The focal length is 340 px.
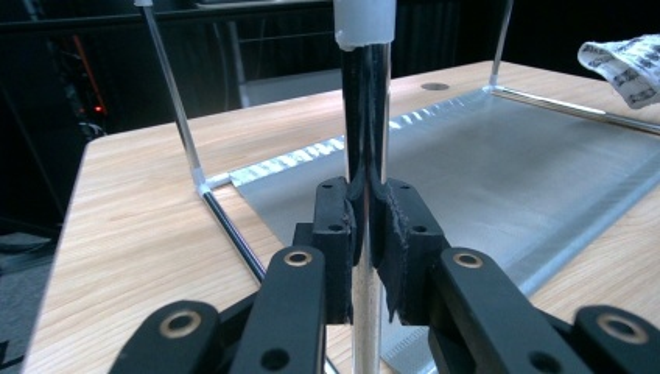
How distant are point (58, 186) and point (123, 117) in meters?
0.57

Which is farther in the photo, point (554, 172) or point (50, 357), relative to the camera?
point (554, 172)

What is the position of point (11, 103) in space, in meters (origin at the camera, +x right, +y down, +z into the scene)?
(-1.004, -0.265, 1.057)

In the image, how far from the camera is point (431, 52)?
222.8cm

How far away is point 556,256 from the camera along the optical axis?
24.1cm

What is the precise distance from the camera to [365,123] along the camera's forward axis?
0.279ft

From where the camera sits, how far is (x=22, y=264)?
3.941 ft

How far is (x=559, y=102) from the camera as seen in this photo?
50.2 centimetres

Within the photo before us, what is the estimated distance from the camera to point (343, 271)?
80mm

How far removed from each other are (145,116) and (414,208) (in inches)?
73.04

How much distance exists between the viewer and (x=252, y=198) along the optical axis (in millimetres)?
326

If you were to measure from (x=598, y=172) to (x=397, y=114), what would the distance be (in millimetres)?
254

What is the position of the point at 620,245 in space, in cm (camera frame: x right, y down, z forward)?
(21.4, 4.3, 24.7)

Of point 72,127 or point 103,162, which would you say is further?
point 72,127

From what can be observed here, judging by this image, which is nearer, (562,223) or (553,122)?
(562,223)

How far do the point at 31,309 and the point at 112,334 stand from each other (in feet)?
3.83

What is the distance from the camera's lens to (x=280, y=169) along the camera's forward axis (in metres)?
0.37

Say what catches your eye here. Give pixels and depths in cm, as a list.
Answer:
- upright post (365, 102): 8.3 cm
- cloth (623, 66): 40.6 cm
